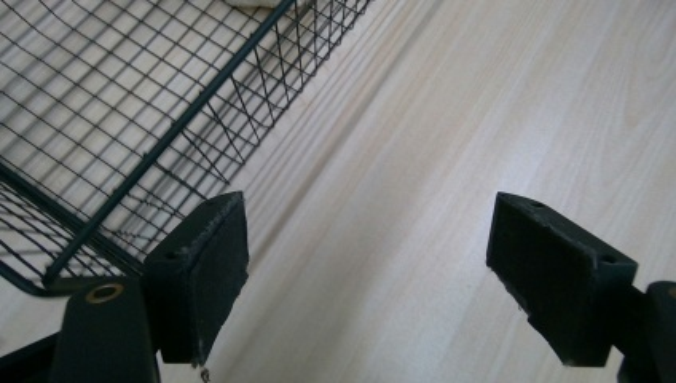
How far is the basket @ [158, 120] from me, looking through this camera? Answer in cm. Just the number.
18.9
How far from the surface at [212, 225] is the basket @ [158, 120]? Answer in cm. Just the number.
14.1
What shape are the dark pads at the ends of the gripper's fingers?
They are blocky and roughly rectangular.
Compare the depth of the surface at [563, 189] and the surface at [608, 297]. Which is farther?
surface at [563, 189]
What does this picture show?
A robot gripper's two black fingers are open above a pale wood-grain surface, with part of a dark wire mesh basket at the upper left.
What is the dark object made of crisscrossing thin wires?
A wire basket
